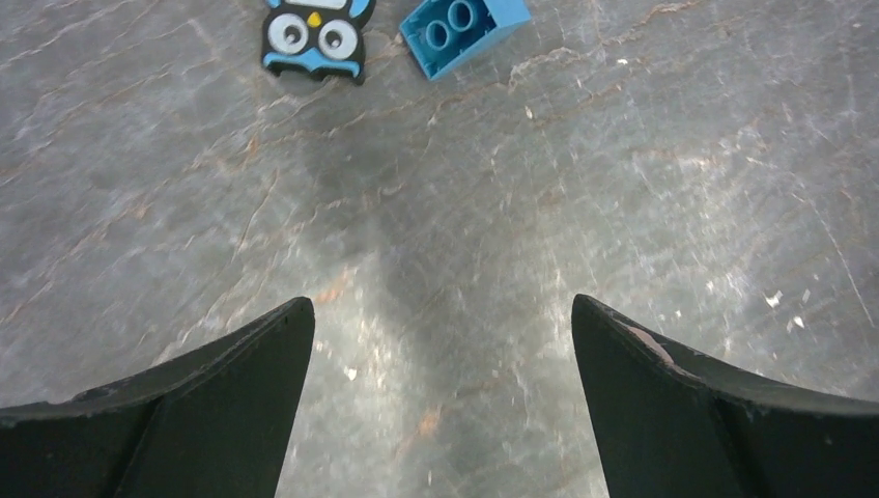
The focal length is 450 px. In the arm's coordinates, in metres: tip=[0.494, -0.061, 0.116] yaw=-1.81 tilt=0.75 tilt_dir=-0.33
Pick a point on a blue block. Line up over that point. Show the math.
Blue block: pixel (453, 28)
Where the gripper would land: (426, 258)
Offset right in the picture ≈ 0.013 m
Offset up in the picture ≈ 0.115 m
Picture right, in the arm's axes = (cos(yaw), sin(yaw)) = (cos(-1.81), sin(-1.81)) = (-0.237, -0.972)
Picture up, in the arm's axes = (-sin(yaw), cos(yaw)) = (0.972, -0.237)
Move = offset right * picture right + offset up * picture up = 0.013 * (-0.237, -0.972) + 0.115 * (0.972, -0.237) = (0.109, -0.040) m
Target = tip + move = (0.494, -0.061) + (0.109, -0.040) = (0.603, -0.101) m
Distance to move = sqrt(0.109^2 + (-0.040)^2) = 0.116 m
Lined up already (within 0.02 m)? 0.116 >= 0.02, so no
